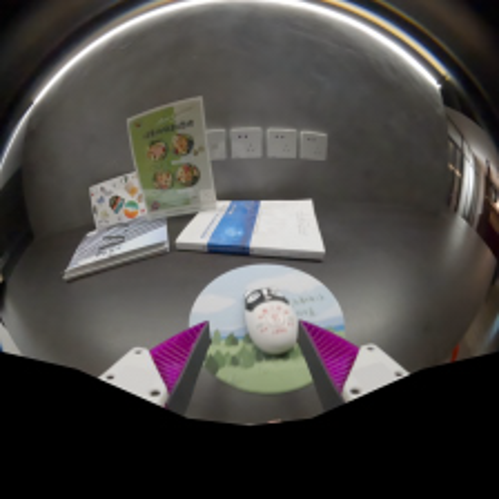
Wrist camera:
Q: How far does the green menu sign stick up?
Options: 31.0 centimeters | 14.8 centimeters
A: 31.0 centimeters
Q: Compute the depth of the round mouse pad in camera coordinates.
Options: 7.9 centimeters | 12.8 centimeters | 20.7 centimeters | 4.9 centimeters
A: 20.7 centimeters
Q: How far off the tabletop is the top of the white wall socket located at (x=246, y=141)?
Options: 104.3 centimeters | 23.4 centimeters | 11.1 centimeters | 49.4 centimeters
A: 23.4 centimeters
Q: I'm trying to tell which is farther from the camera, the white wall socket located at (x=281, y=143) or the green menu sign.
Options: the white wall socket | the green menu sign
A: the white wall socket
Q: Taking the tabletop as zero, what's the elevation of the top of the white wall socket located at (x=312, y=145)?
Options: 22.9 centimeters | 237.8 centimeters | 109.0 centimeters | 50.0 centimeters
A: 22.9 centimeters
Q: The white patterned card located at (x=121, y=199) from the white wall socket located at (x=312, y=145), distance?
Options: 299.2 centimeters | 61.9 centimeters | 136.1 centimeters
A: 61.9 centimeters
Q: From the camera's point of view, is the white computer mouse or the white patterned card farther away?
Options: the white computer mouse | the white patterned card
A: the white patterned card
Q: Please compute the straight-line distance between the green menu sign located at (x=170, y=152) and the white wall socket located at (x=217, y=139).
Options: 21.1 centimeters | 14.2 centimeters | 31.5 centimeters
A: 14.2 centimeters
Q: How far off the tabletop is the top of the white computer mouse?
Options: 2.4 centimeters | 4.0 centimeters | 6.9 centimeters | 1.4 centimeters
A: 4.0 centimeters
